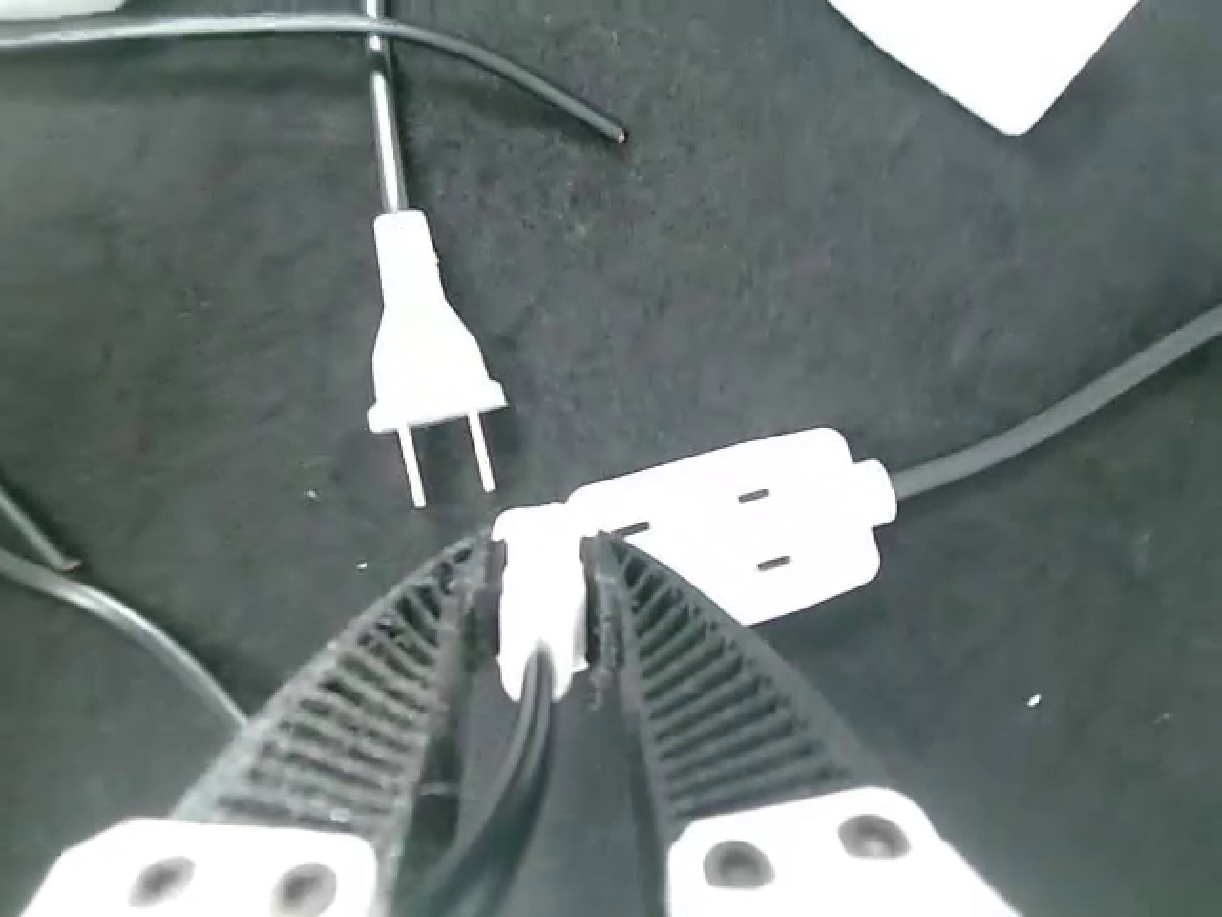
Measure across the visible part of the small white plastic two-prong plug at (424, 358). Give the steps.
True size ≈ 2.0 cm
Edge pixels: (373, 357), (483, 361)
Size in pixels = √((483 - 373)² + (361 - 357)²) = 110 px
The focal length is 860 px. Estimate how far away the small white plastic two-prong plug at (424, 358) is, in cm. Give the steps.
Distance = focal length × true size / size in pixels = 860 × 2.0 / 110 = 15.6 cm
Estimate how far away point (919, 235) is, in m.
0.163
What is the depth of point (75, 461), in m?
0.156
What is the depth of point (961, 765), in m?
0.157
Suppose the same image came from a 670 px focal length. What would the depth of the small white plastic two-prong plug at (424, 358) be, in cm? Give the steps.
Distance = focal length × true size / size in pixels = 670 × 2.0 / 110 = 12.2 cm
